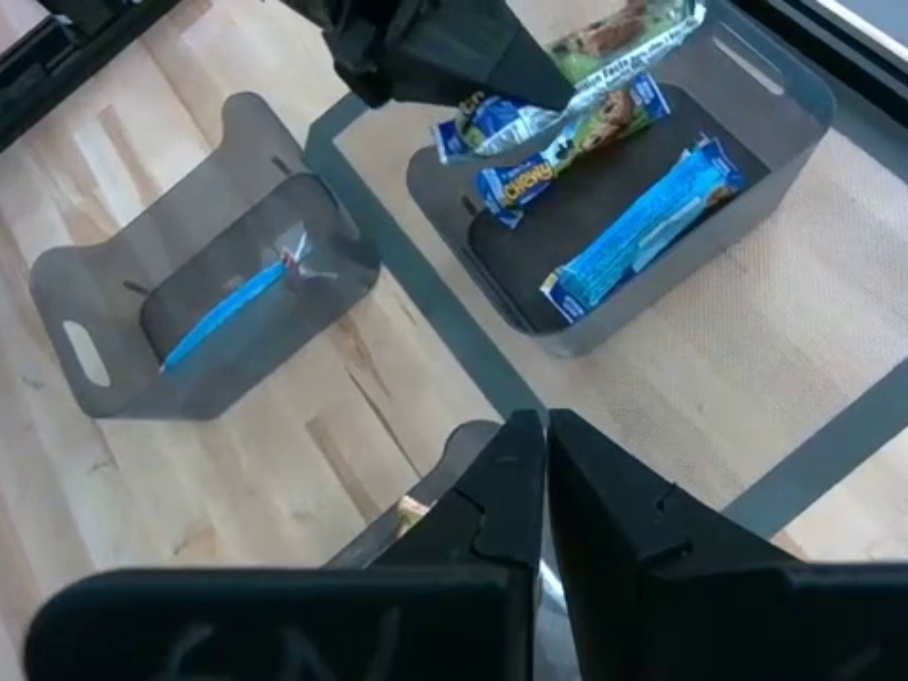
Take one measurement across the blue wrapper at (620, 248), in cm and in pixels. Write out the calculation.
Physical size ≈ 13.4 cm
Opposite edges: (554, 303), (729, 159)
Apparent size = √((729 − 554)² + (303 − 159)²) = 227 px
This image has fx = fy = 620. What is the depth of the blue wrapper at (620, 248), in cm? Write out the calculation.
Depth = focal length × physical size ÷ apparent size = 620 × 13.4 ÷ 227 = 36.6 cm
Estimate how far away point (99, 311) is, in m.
0.424
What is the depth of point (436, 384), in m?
0.393
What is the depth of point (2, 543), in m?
0.440
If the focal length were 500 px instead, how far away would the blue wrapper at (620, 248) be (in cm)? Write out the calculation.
Depth = focal length × physical size ÷ apparent size = 500 × 13.4 ÷ 227 = 29.5 cm
